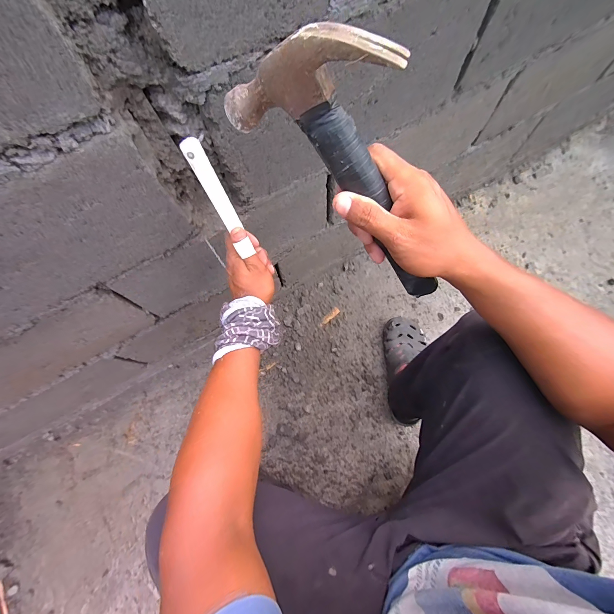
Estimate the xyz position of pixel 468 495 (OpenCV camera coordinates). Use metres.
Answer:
(0.206, 0.241, 0.384)

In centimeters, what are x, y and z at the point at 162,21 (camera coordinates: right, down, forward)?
(-11.3, -22.3, 23.5)

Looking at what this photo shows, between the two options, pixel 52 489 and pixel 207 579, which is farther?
pixel 52 489

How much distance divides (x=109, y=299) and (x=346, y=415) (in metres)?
0.628

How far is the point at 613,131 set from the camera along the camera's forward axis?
3.571ft

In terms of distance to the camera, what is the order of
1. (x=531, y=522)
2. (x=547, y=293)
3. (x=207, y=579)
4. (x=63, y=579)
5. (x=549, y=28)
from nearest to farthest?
(x=207, y=579) < (x=547, y=293) < (x=531, y=522) < (x=549, y=28) < (x=63, y=579)

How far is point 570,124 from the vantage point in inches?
39.25

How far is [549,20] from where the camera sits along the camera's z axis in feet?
1.569

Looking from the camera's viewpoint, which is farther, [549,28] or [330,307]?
[330,307]

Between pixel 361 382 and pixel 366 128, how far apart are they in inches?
24.50

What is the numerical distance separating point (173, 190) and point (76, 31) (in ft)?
0.627

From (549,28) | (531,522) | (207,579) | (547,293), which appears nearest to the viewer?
(207,579)

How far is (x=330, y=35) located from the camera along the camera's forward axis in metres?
0.177

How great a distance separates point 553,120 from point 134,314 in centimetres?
121.7

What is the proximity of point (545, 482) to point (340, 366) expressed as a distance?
1.779 feet

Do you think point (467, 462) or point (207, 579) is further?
point (467, 462)

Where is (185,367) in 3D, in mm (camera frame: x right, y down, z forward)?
(-358, 180, 887)

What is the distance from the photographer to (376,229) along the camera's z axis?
25.1 centimetres

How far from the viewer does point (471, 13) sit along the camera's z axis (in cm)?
39.1

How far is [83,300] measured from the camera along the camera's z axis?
1.505 ft

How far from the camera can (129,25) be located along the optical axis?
25.2 cm

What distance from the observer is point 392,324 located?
83.9 centimetres

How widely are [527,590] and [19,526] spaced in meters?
1.099
